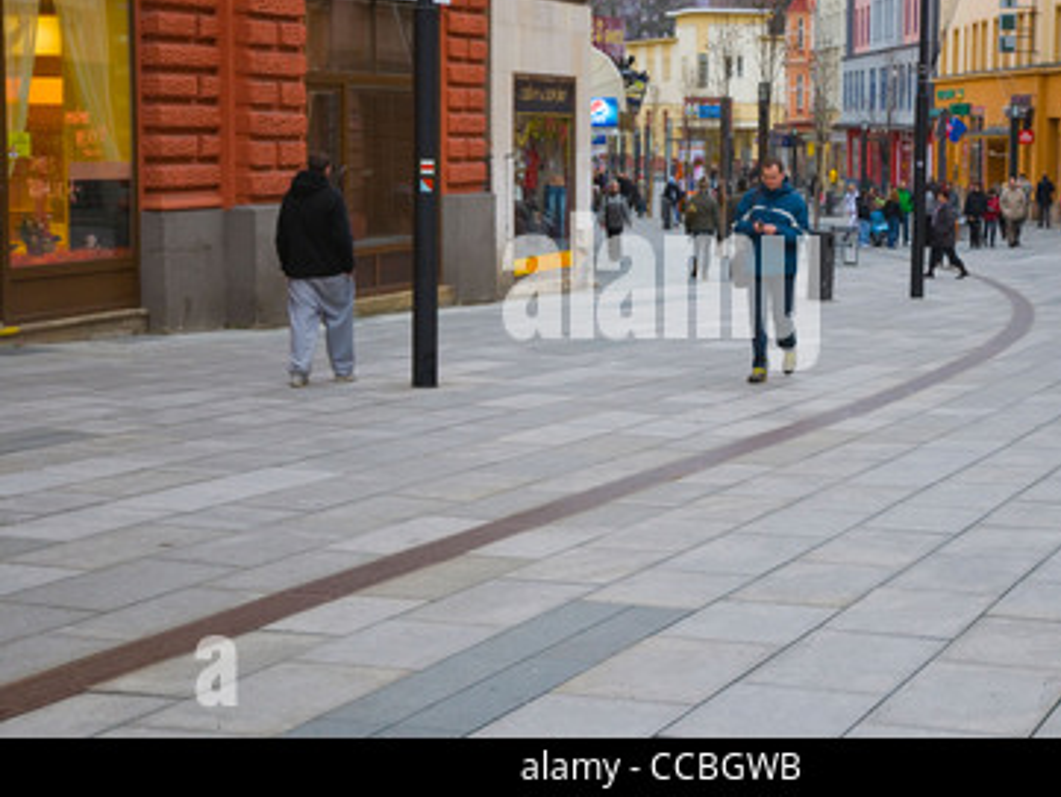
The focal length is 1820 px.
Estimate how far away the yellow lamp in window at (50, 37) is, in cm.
1617.2
